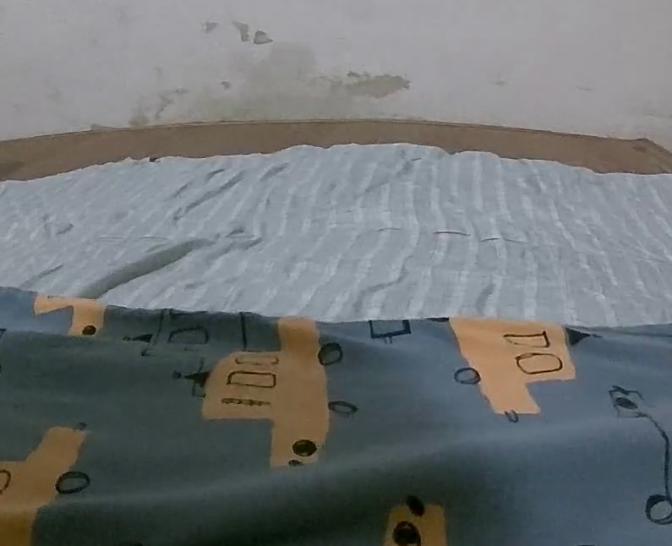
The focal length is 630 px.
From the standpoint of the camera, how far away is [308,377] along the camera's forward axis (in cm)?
22.7

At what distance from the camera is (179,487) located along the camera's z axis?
0.165m

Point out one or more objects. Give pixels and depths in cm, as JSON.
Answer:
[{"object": "light blue ribbed sheet", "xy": [436, 228], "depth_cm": 42.2}, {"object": "pants", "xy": [266, 446], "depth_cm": 18.6}]

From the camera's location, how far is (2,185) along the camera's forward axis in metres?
0.706

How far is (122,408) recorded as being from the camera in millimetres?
208

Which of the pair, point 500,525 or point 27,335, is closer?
point 500,525

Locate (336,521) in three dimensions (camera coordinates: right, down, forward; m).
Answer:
(0.000, 0.060, 0.147)

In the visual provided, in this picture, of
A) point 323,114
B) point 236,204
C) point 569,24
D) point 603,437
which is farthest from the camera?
point 323,114

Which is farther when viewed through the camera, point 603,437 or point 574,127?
point 574,127

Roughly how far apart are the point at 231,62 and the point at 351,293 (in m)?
1.309

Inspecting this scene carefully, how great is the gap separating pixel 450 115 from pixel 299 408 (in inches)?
52.59

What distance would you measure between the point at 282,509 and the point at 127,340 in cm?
14.1

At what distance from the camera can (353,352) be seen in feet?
0.790

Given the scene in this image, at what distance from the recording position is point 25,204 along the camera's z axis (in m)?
0.602

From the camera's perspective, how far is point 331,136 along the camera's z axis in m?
1.234

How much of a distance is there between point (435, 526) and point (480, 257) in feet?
0.804

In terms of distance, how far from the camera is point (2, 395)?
21.7 cm

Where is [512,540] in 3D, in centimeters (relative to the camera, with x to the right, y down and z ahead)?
(4.4, 6.5, 14.2)
